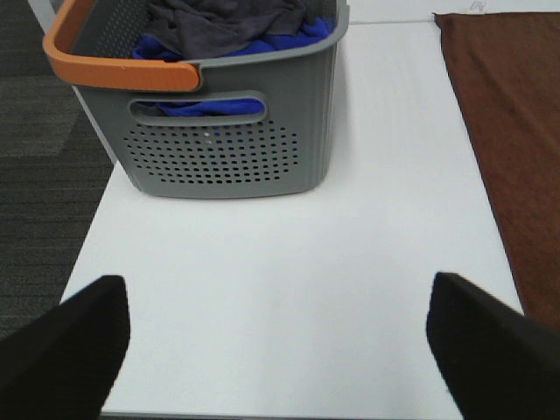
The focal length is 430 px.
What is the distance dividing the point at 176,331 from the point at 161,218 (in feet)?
0.452

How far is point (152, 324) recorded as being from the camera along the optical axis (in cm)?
40.9

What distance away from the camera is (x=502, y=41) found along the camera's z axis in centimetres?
65.8

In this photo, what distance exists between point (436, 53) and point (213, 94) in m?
0.430

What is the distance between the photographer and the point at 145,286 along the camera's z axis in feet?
1.432

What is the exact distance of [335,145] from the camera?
21.42 inches

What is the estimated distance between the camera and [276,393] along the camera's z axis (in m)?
0.361

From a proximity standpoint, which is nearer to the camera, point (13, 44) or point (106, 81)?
point (106, 81)

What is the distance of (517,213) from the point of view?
45.7 cm

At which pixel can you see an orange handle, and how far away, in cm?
[105, 66], 34.6 cm

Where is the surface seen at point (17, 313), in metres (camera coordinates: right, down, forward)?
(-0.734, 0.346, 1.229)

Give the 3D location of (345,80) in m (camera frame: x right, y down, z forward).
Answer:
(0.097, -0.162, 0.630)

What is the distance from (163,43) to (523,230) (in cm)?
48.0

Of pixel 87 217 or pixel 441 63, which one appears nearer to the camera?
pixel 441 63

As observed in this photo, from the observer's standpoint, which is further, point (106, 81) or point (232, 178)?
point (232, 178)

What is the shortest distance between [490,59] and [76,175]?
4.660ft

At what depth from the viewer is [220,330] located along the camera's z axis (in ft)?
1.313

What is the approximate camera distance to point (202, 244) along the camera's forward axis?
0.464 metres
